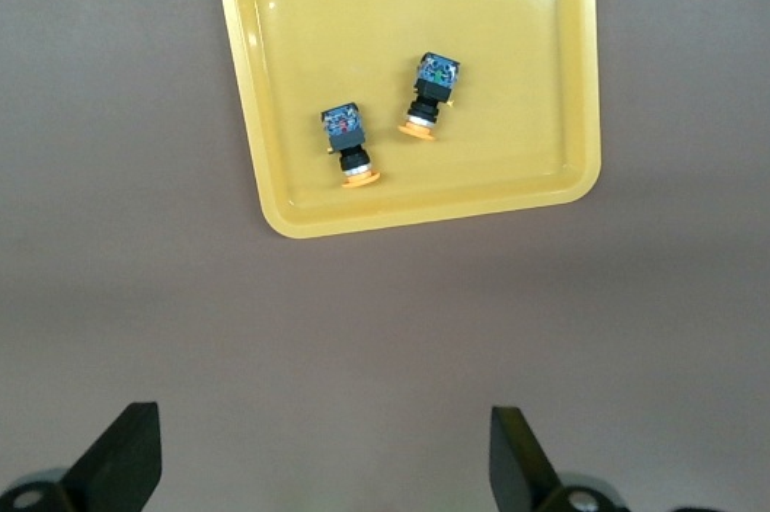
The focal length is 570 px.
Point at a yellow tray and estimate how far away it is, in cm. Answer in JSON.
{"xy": [332, 22], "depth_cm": 53.3}
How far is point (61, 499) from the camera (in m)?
0.110
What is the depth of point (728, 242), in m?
0.587
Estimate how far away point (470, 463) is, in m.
0.652
